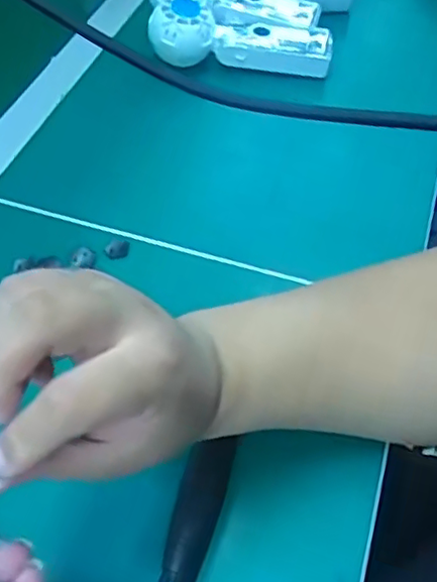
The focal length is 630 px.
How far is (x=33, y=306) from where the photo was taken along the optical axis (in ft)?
0.73

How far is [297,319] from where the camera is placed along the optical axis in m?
0.34

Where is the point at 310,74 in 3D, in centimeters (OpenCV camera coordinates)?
(8.7, -20.5, 58.4)

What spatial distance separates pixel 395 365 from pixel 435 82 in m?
0.47

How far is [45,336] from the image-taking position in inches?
8.69

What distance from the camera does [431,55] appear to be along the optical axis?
0.68 meters

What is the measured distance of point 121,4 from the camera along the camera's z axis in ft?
2.31

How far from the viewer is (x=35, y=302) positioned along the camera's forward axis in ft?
0.73

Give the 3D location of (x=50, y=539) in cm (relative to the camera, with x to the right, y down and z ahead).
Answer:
(-8.6, 12.7, 32.8)

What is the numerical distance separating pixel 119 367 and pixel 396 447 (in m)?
0.21

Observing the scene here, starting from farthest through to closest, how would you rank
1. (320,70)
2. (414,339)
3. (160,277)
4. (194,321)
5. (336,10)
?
1. (336,10)
2. (320,70)
3. (160,277)
4. (414,339)
5. (194,321)

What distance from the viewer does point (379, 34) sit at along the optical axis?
0.68m

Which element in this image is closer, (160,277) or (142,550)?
(142,550)

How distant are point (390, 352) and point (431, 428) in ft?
0.18

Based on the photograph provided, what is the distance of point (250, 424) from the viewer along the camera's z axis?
0.33 m

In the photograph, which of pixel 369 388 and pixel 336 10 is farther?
pixel 336 10

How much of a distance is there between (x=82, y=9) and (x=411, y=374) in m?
0.67

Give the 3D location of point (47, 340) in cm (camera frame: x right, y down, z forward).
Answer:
(-6.0, 1.7, 22.1)

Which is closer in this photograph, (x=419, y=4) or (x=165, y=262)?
(x=165, y=262)

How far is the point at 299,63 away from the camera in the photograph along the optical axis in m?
0.57

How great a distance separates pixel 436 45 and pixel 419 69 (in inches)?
1.25

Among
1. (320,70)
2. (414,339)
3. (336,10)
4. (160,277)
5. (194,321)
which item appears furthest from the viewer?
(336,10)

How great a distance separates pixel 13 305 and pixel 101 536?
0.17m
